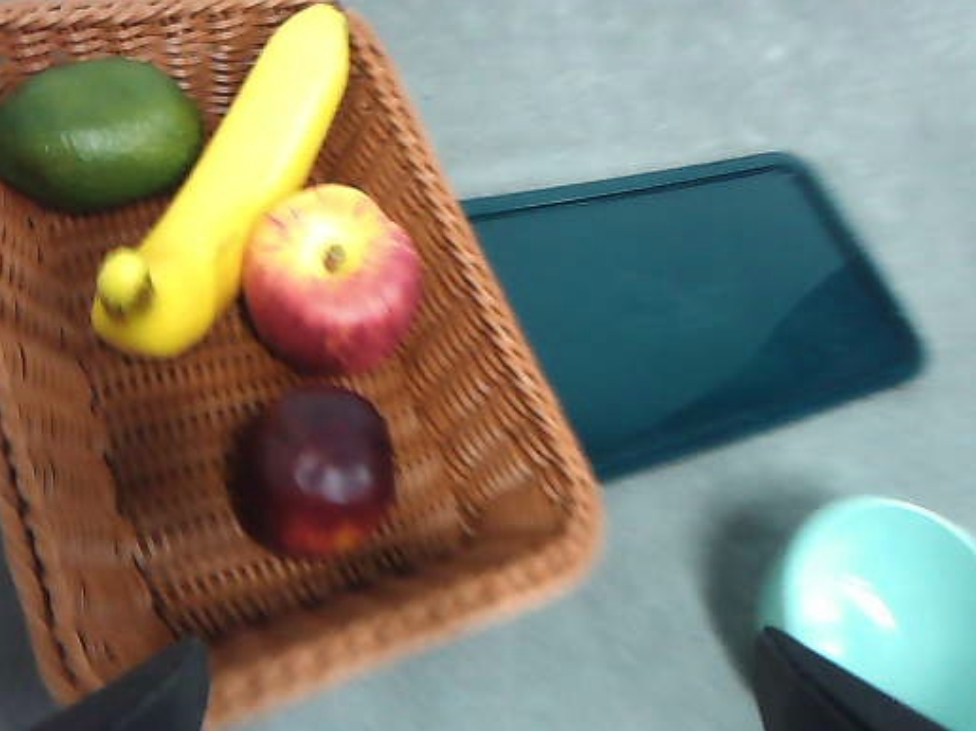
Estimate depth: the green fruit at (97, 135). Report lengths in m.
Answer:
The distance from the camera to the green fruit at (97, 135) is 0.338 m.
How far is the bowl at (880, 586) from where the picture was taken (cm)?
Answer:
Measured from the camera, the bowl at (880, 586) is 41.8 cm away.
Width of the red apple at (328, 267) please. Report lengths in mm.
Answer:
The real-world width of the red apple at (328, 267) is close to 69 mm.
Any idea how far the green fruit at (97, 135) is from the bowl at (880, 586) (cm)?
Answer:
Going straight from the green fruit at (97, 135) to the bowl at (880, 586) covers 39.9 cm.
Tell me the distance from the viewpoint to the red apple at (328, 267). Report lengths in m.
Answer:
The red apple at (328, 267) has a depth from the camera of 0.322 m.
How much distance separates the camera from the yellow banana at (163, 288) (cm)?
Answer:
Looking through the camera, the yellow banana at (163, 288) is about 30.0 cm away.
